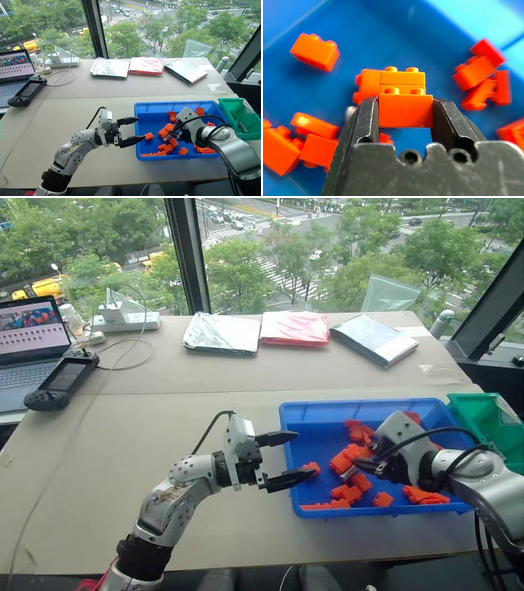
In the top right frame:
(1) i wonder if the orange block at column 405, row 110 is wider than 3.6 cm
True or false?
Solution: false
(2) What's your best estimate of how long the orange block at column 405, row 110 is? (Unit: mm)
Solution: around 31 mm
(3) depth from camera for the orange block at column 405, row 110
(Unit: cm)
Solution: around 9.4 cm
